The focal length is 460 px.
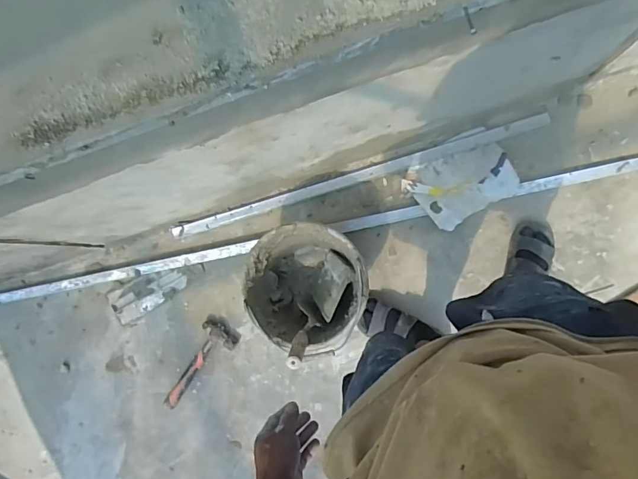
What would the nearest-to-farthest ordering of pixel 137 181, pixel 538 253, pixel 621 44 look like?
pixel 137 181
pixel 621 44
pixel 538 253

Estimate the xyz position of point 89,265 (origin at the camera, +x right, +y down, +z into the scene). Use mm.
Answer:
(-643, 75, 1295)

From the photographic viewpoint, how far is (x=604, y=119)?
114.8 centimetres

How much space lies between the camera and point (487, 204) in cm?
115.0

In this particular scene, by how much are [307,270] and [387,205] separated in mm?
270

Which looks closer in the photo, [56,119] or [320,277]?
[56,119]

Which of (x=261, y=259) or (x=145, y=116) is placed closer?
(x=145, y=116)

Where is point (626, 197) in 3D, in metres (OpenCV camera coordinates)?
(0.760, -0.102, 1.131)

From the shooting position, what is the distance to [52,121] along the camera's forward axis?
515mm

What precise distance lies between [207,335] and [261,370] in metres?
0.173

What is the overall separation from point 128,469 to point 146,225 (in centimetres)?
69.6

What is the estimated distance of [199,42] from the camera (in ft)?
1.640

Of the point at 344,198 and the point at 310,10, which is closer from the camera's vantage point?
the point at 310,10

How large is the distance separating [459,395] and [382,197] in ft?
3.012

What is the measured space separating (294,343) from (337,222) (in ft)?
1.178

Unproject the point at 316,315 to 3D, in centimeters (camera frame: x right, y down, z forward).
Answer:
(-0.7, 18.0, 108.0)

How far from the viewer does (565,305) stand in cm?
55.5

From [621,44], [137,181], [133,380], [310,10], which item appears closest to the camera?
[310,10]

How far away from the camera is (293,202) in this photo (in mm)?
1237

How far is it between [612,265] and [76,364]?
1.448 meters

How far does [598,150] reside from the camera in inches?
45.57

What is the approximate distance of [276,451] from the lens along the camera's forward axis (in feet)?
1.790

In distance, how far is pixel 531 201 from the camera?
1170 mm
